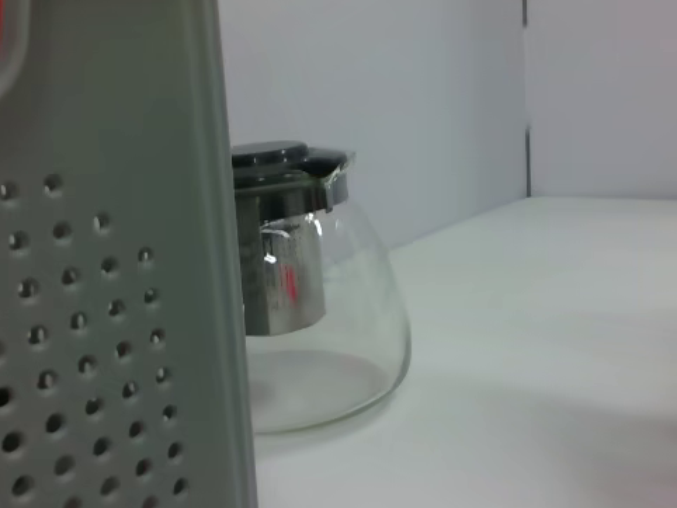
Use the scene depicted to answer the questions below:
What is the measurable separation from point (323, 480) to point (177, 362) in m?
0.145

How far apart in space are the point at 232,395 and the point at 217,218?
49 mm

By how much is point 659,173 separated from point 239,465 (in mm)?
654

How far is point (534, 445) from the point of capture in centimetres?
35.2

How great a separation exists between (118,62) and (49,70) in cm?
1.8

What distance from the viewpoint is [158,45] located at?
19.9 cm

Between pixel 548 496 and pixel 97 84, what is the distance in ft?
0.721

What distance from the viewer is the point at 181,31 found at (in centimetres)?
20.5

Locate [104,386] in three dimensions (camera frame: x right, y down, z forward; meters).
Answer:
(-0.054, 0.031, 0.195)

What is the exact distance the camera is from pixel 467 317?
1.702 ft

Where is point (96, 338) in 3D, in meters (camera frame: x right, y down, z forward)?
(-0.055, 0.019, 0.192)

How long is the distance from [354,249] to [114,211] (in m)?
0.196

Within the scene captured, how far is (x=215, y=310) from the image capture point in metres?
0.222

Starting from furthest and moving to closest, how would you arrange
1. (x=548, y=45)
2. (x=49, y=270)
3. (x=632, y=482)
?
1. (x=548, y=45)
2. (x=632, y=482)
3. (x=49, y=270)

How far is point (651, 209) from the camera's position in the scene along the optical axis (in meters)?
0.753

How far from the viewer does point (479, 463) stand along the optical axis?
340mm

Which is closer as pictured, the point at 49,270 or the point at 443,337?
the point at 49,270

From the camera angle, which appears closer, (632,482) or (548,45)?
(632,482)

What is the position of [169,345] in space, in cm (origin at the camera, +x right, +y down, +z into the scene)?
(-4.2, 2.3, 20.9)

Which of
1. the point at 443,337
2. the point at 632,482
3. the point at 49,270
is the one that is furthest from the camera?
the point at 443,337

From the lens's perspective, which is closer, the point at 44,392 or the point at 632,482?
the point at 44,392

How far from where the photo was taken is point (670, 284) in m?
0.545

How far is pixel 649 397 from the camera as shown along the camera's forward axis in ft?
1.267
